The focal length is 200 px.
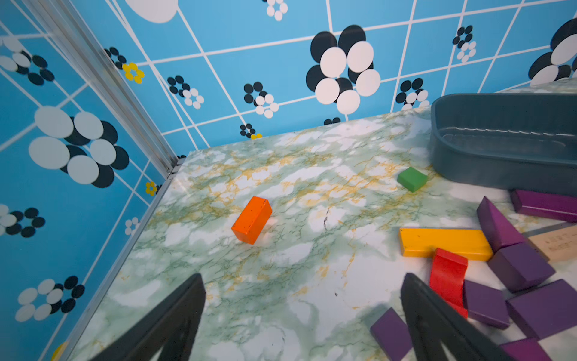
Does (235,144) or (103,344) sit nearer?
(103,344)

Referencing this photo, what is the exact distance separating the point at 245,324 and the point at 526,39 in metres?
0.70

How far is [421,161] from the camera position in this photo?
13.84 inches

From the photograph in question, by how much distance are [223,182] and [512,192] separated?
463 mm

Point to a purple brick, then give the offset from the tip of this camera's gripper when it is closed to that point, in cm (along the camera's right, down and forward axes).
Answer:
[390, 331], offset (8.7, 9.4, 9.6)

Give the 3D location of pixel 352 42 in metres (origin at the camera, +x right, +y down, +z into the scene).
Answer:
(0.108, -0.237, 0.404)

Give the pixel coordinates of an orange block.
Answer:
(252,220)

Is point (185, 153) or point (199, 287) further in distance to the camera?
point (185, 153)

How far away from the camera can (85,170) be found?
323 millimetres

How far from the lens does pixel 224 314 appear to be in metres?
0.24

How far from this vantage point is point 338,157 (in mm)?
398

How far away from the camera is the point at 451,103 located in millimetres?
366

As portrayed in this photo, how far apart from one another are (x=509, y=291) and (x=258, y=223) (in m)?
0.29

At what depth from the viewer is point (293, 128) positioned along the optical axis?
50.5 centimetres

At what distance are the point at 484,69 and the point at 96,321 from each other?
31.68 inches

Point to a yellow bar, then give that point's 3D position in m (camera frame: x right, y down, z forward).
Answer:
[443,242], at (0.171, 0.082, 0.239)

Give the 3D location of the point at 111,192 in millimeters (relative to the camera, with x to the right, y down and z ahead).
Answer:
(-331, 39, 358)

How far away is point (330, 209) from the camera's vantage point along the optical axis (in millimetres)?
317

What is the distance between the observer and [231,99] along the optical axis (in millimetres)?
456

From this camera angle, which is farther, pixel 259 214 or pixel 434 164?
pixel 434 164

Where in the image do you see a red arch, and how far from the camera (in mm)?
[448,274], 213 mm

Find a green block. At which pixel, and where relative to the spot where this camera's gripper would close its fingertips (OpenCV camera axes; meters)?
(412,178), offset (0.175, -0.037, 0.217)
